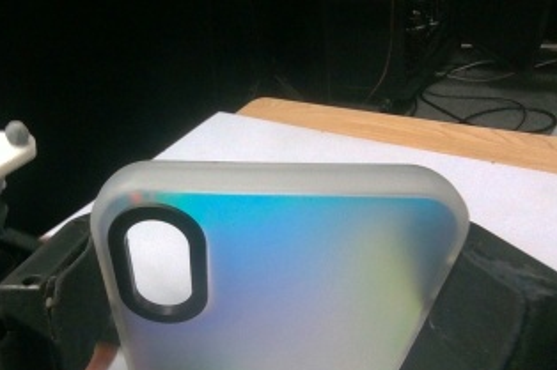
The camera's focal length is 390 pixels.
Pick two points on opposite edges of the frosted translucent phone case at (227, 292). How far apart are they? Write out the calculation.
Physical size ~ 6.5 cm
Edge pixels: (109, 292), (435, 292)
Apparent size = 435 - 109 = 326 px
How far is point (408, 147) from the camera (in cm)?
43.9
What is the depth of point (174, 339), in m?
0.083
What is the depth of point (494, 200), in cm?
34.6
